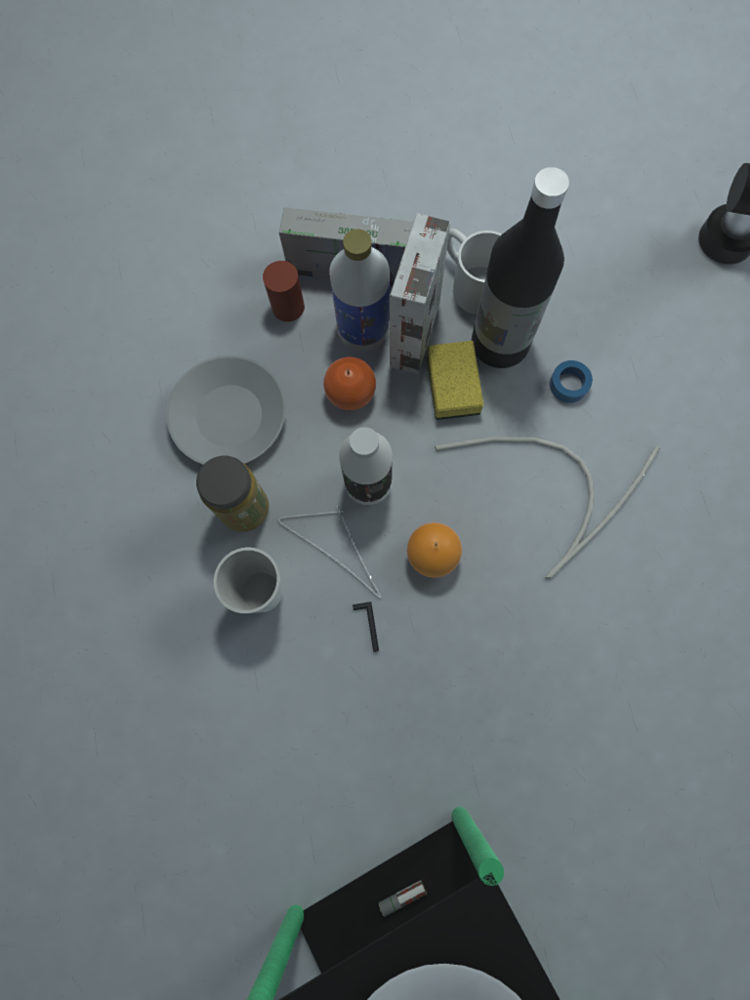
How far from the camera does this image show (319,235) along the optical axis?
866 mm

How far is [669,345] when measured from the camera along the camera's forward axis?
3.014ft

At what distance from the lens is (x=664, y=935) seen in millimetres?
747

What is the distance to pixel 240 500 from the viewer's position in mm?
757

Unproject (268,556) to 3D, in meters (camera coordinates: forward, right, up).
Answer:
(0.763, -0.114, -0.060)

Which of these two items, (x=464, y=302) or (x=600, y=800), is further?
(x=464, y=302)

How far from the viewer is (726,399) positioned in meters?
0.898

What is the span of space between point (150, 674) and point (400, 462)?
1.269ft

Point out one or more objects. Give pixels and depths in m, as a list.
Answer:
- cup (248, 581): 0.846 m
- battery (402, 898): 0.742 m

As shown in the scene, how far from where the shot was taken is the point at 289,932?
679mm

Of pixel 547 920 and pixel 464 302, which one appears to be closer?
pixel 547 920

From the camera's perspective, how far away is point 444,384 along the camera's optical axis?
0.877 metres

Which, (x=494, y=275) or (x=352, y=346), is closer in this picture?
(x=494, y=275)

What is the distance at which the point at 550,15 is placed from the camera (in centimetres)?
105.9

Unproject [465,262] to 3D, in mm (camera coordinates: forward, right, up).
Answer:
(924, 117, 308)

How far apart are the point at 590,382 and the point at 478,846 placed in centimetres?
55.5

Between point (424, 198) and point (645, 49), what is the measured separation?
41.0cm

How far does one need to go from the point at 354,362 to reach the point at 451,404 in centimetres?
12.9
